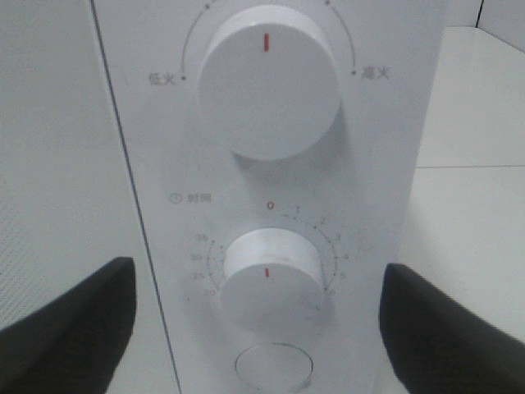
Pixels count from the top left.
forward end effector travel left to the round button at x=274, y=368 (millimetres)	44
